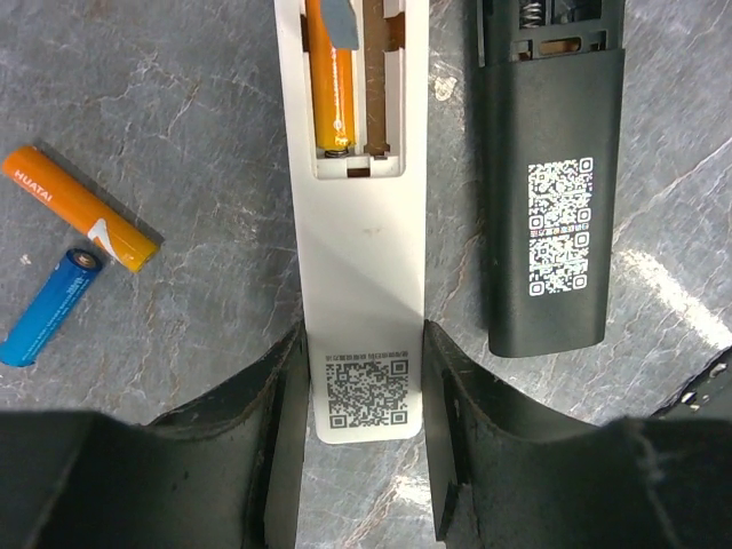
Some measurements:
Query: For someone facing the camera, would it be right to tell them the black remote at (555, 195) is on their left compared to the loose orange battery at (80, 208)?
Result: yes
Query: Approaching the black remote at (555, 195) to sweep it apart from the blue battery at (52, 307): come at it from the right or left, in camera terms?
Result: left
Query: If you rotated this photo by 180 degrees, would the loose orange battery at (80, 208) be the lower of the two, compared with the blue battery at (52, 307)?
Result: yes
Query: If you cut the photo vertically between the blue battery at (52, 307) and the white remote at (364, 263), would the white remote at (364, 263) be on the right-hand piece?
Result: yes
Query: Which side of the loose orange battery at (80, 208) is the white remote at (364, 263) on, right or left?
Result: right
Query: If the image is covered over from the top downward, is the blue battery at (52, 307) hidden before the loose orange battery at (80, 208)?
Result: no
